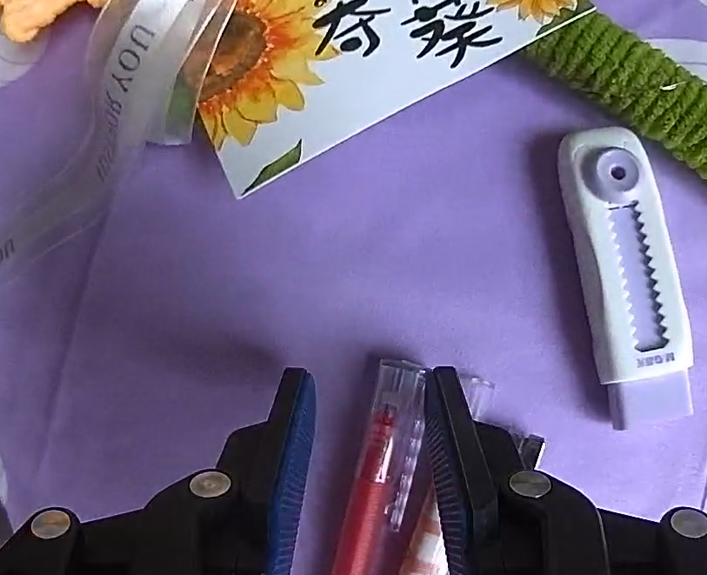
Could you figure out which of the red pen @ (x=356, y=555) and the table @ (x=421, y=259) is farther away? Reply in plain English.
The table, it's more distant.
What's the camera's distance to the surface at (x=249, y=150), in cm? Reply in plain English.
Close to 13.4 centimeters.
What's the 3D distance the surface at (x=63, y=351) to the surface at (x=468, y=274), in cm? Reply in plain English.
Roughly 13.1 centimeters in a straight line.
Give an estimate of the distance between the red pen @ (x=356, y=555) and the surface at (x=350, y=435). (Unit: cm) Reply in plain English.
I get 3.2 centimeters.
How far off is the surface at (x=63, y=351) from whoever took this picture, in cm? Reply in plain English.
It's 16.0 centimeters away.
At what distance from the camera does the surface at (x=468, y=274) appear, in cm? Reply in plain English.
Its depth is about 13.9 centimeters.
